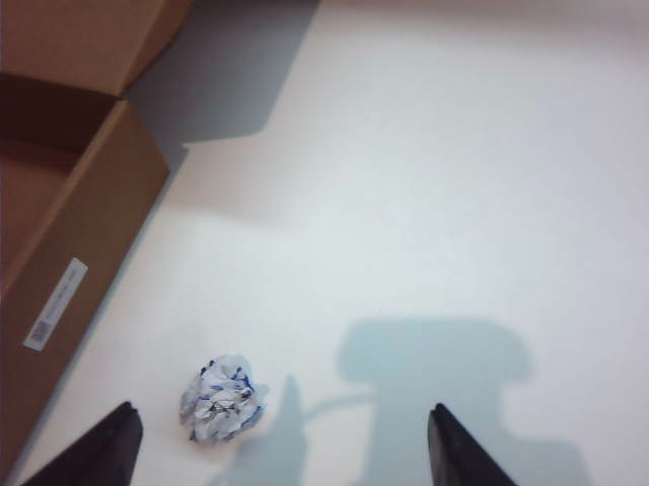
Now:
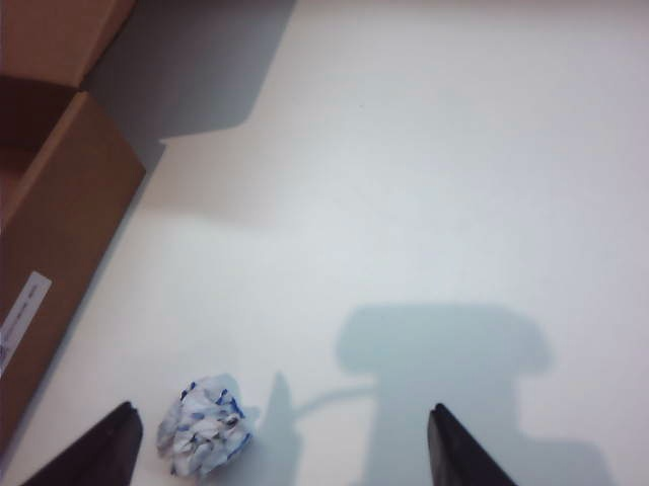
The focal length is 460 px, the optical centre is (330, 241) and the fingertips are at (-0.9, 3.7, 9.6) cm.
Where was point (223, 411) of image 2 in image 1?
[237, 386]
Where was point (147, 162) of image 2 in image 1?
[172, 163]
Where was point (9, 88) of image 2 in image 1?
[54, 94]
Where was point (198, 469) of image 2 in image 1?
[215, 435]
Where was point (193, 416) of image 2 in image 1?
[213, 388]
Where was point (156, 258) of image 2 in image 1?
[179, 250]
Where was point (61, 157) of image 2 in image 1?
[103, 158]
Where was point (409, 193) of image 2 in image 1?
[408, 201]
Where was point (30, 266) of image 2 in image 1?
[71, 253]
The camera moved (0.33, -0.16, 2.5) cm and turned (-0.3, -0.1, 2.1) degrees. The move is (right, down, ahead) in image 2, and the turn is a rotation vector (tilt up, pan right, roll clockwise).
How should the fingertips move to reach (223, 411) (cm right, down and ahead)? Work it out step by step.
In image 1: (237, 386)
Lens distortion: small
Corrected for the turn = (237, 386) rotated by (0.3, 0.1, -2.1) degrees = (243, 387)
Disparity in y = 387 - 411 = -24 px
Pixels from centre = 387 - 241 = 146 px
Depth = (focal length * move down - pixels from centre * move ahead) / disparity = (460 * (-0.16) - 146 * 2.5) / (-24) = (-73.6 - 365) / (-24) = -438.6 / (-24) = 18.3 cm
Right of the camera = (x - centre x) * depth / focal length = (223 - 330) * 18.3 / 460 = -4.3 cm
Down from the camera = (y - centre y) * depth / focal length = (411 - 241) * 18.3 / 460 = 6.8 cm
Offset = (right, down, depth) - fingertips = (-4.3, 6.8, 18.3) - (-0.9, 3.7, 9.6) = (-3.4, 3.1, 8.7) cm
Between the fingers? no
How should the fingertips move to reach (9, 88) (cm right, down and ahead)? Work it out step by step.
In image 1: (54, 94)
Lens distortion: small
Corrected for the turn = (54, 94) rotated by (0.3, 0.1, -2.1) degrees = (49, 102)
Disparity in x = 49 - 9 = 40 px
Pixels from centre = 49 - 330 = -281 px
Depth = (focal length * move right - pixels from centre * move ahead) / disparity = (460 * 0.33 - (-281) * 2.5) / 40 = (151.8 - (-702.5)) / 40 = 854.3 / 40 = 21.4 cm
Right of the camera = (x - centre x) * depth / focal length = (9 - 330) * 21.4 / 460 = -14.9 cm
Down from the camera = (y - centre y) * depth / focal length = (88 - 241) * 21.4 / 460 = -7.1 cm
Offset = (right, down, depth) - fingertips = (-14.9, -7.1, 21.4) - (-0.9, 3.7, 9.6) = (-14.0, -10.8, 11.8) cm
Between the fingers? no
